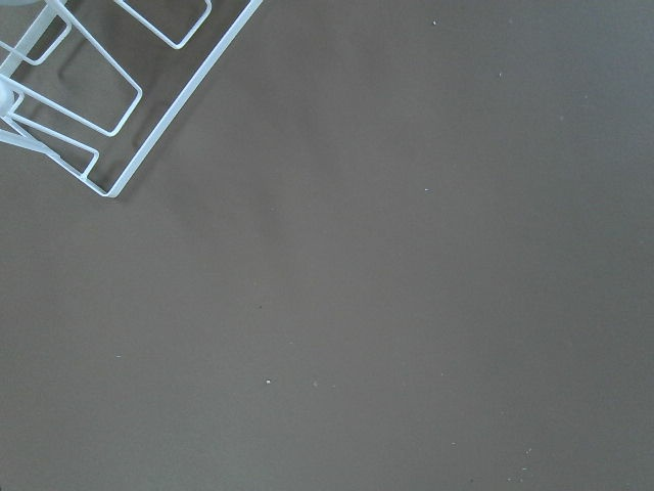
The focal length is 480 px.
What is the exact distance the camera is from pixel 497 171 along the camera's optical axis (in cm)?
37.9

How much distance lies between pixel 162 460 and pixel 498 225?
33.2 cm

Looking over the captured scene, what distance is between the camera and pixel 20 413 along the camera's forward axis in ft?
1.277

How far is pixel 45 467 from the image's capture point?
390 mm

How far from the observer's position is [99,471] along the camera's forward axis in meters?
0.389

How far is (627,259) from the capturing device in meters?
0.379

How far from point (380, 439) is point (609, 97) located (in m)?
0.329

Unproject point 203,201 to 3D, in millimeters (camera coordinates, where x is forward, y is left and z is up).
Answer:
(383, 100, 38)

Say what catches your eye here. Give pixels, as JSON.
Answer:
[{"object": "wire rack", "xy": [93, 93]}]

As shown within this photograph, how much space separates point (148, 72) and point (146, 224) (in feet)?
0.400

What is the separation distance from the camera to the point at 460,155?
0.379m

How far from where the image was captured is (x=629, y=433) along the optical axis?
1.252ft

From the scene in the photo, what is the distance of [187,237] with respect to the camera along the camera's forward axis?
0.384 m

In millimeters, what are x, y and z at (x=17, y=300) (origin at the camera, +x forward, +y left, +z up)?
(387, 253, -42)

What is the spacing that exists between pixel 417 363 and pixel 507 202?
5.82 inches
